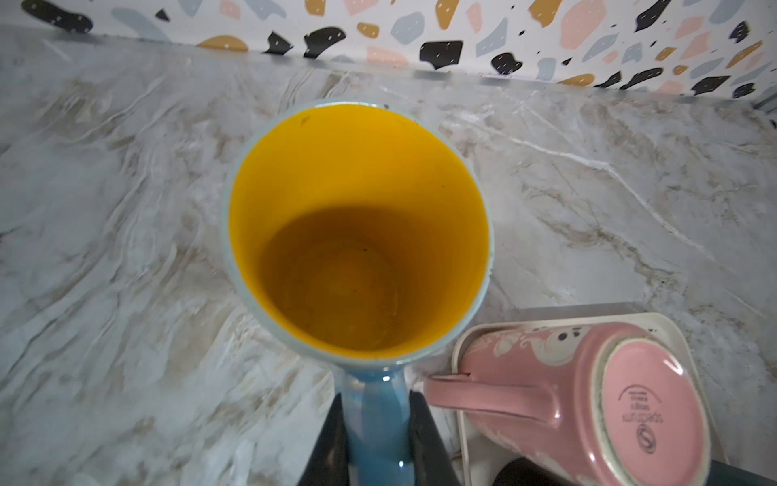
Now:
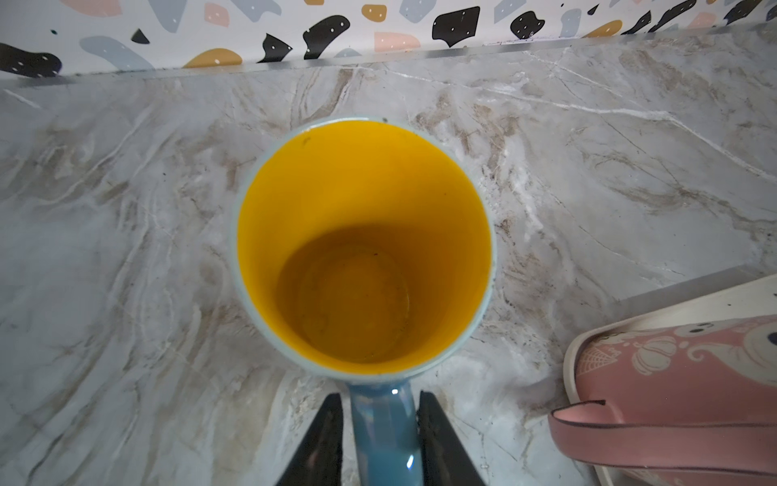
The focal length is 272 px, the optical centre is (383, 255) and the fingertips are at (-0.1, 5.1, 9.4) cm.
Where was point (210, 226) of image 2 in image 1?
[195, 184]
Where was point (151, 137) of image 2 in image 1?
[159, 102]
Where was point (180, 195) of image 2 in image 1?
[175, 155]
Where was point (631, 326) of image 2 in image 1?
[517, 327]
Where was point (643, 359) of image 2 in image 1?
[499, 346]
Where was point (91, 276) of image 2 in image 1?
[94, 205]
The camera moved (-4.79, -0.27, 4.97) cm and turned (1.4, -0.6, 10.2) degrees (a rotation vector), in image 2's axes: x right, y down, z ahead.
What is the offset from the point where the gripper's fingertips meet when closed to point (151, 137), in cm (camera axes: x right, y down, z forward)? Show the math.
In image 1: (159, 102)
Lens distortion: small, but non-square pixels can throw off triangulation
Depth: about 21.4 cm
Right of the camera: about -18.2 cm
Down from the camera: about -8.7 cm
From the fingertips = (right, down, depth) - fingertips = (-18.2, -8.7, 21.4) - (-0.1, 5.1, 9.4) = (-18.1, -13.8, 12.0) cm
Between the fingers? no
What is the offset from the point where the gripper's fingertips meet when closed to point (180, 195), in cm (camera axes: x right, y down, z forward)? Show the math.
In image 1: (175, 155)
Lens distortion: small, but non-square pixels can throw off triangulation
Depth: about 20.1 cm
Right of the camera: about -15.0 cm
Down from the camera: about -4.2 cm
From the fingertips = (right, down, depth) - fingertips = (-15.0, -4.2, 20.1) - (-0.1, 5.1, 9.4) = (-14.9, -9.3, 10.7) cm
Between the fingers? no
